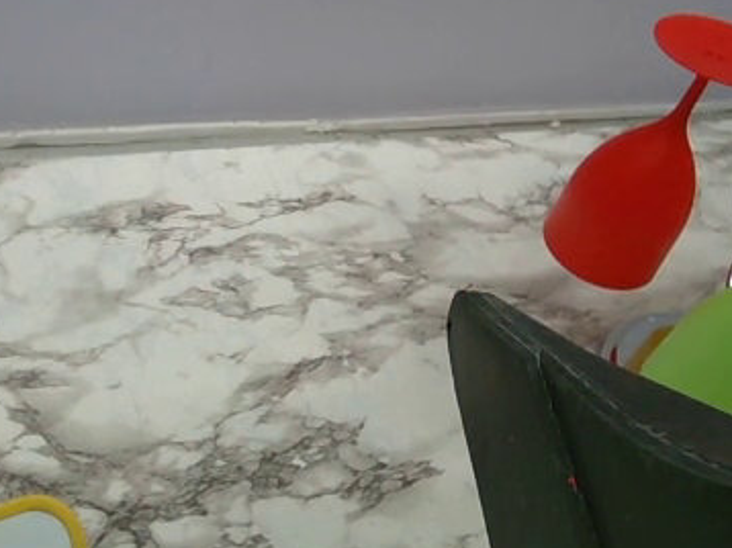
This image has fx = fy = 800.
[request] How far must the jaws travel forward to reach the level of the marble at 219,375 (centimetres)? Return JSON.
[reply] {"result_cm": 17.8}
